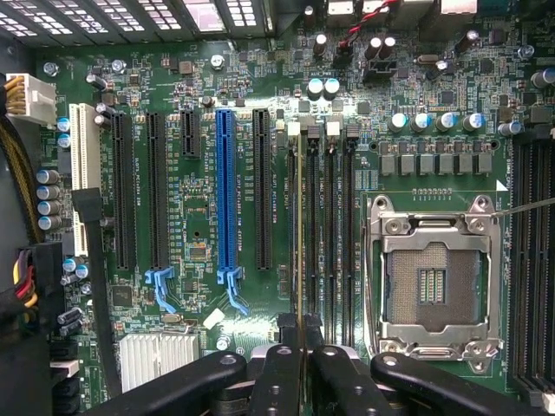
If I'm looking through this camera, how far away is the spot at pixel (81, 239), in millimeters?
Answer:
191 mm.
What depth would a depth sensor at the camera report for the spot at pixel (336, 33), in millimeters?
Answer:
190 mm.
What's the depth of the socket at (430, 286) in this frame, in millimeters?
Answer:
192 mm.
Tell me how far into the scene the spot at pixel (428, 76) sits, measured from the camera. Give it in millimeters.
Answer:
188 mm.
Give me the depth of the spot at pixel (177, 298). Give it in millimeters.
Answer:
204 mm.
